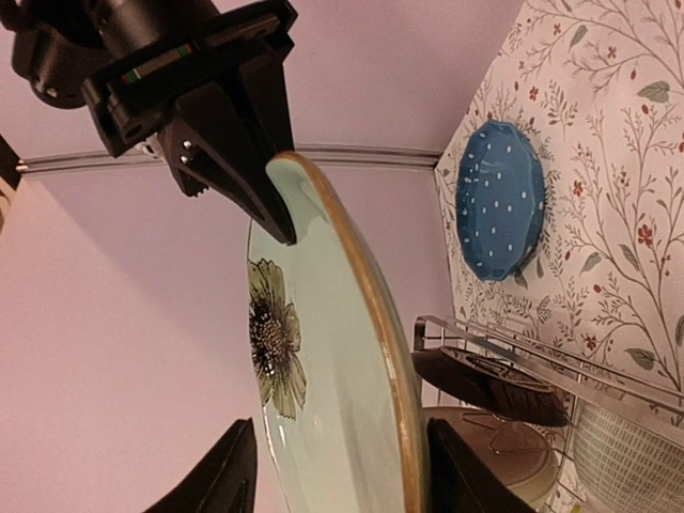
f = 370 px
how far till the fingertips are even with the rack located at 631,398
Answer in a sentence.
The approach depth from the fingertips to the rack located at 631,398 is about 7.2 cm.
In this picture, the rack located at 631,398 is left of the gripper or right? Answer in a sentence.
Aligning the TCP with the rack located at 631,398 requires a shift to the right.
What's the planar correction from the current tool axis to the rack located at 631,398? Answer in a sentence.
The in-plane displacement from the gripper axis to the rack located at 631,398 amounts to 22.3 cm right and 10.1 cm down.
